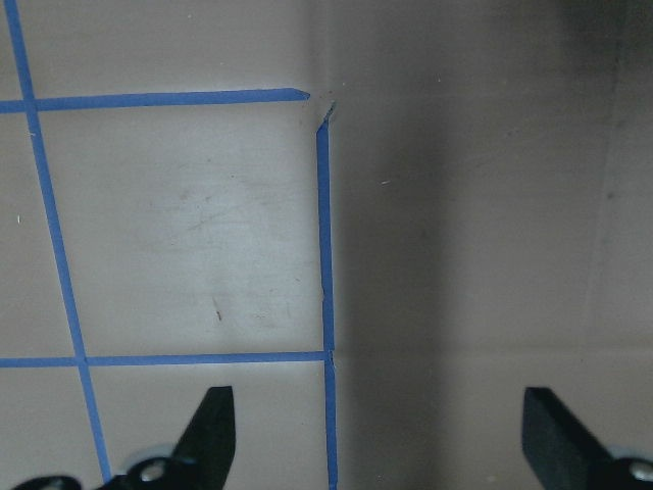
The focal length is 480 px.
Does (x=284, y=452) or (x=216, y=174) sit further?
(x=284, y=452)

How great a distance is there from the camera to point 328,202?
1.345 feet

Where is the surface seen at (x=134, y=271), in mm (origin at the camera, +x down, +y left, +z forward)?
(24, 182, 431)

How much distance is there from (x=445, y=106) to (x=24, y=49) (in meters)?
0.336

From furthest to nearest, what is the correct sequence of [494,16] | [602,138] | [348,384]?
1. [348,384]
2. [602,138]
3. [494,16]

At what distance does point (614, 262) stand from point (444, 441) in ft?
0.780

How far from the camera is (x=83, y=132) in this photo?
1.291ft

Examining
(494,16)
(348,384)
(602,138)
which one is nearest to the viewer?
(494,16)

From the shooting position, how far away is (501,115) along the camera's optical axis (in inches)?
15.21

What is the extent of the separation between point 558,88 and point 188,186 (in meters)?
0.313

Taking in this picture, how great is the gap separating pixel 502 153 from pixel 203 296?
29.0cm

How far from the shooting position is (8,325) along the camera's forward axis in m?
0.448

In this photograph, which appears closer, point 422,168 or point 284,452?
point 422,168

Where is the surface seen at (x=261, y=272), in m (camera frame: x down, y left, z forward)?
(0.025, 0.066, 0.430)

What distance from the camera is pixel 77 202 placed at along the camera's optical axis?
1.352 ft

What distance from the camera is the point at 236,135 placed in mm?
393

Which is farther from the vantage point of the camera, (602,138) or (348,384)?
(348,384)

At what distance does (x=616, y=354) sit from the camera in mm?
452

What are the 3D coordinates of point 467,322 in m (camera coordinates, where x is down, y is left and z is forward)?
(0.072, -0.123, 0.443)

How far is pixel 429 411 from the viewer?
474mm

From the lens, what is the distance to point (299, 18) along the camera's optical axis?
1.200ft

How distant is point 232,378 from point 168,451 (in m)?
0.113

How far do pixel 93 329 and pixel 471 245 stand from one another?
359 mm
